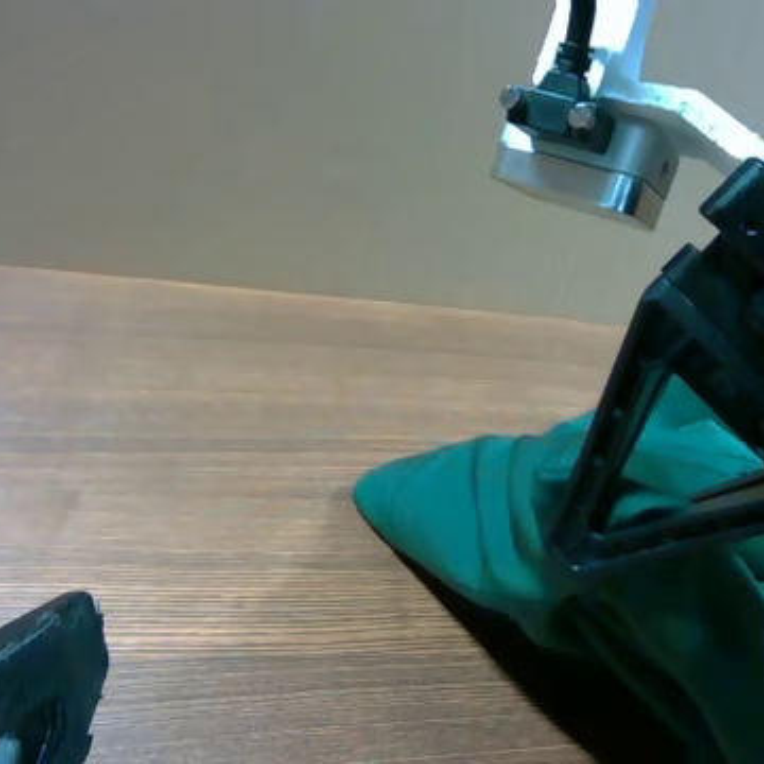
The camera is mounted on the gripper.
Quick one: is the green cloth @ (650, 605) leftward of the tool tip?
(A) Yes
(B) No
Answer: B
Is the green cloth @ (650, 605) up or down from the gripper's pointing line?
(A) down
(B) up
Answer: A
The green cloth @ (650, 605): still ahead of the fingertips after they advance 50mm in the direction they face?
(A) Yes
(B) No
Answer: A
